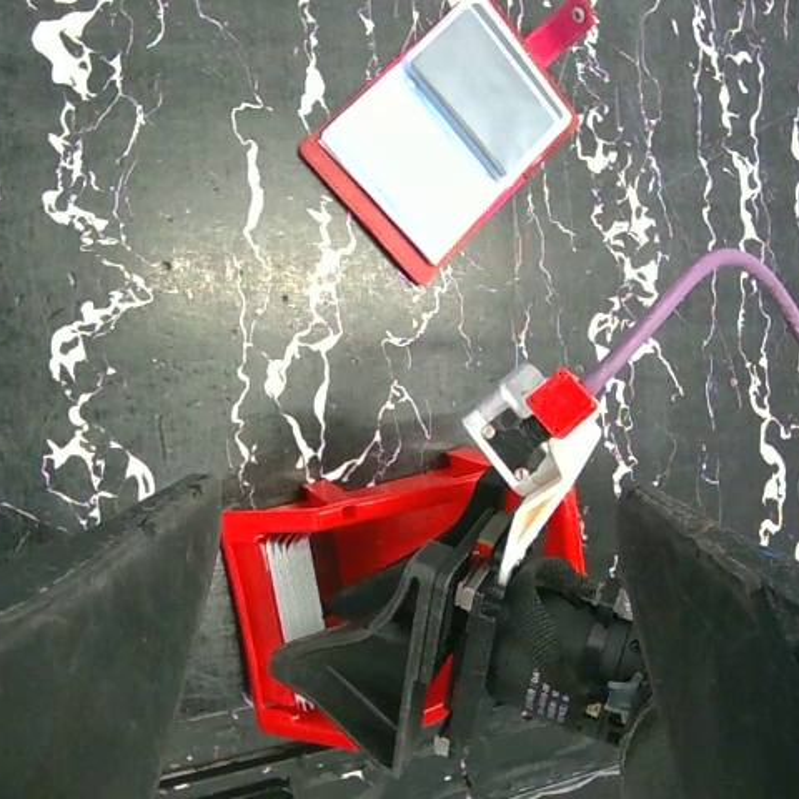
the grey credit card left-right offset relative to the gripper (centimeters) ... 2.9 to the right
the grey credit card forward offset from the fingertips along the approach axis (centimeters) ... 34.4
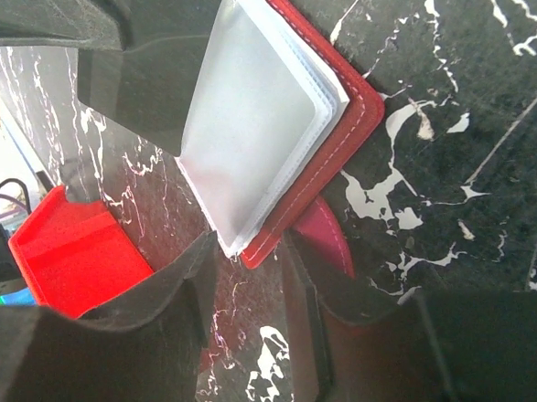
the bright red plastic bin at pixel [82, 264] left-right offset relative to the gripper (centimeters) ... 12.4 to the left
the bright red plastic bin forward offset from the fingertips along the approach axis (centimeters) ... 6.4
